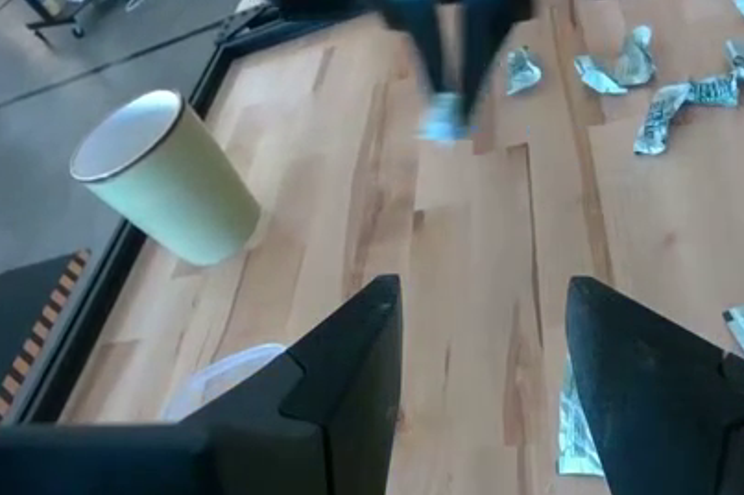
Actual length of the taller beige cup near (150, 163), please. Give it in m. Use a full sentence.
At full length, the taller beige cup near (150, 163) measures close to 0.135 metres.
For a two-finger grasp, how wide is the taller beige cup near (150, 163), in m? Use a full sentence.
The taller beige cup near (150, 163) is approximately 0.085 metres in width.
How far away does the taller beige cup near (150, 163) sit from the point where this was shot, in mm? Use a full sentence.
Along the camera's viewing axis, the taller beige cup near (150, 163) is 409 millimetres out.
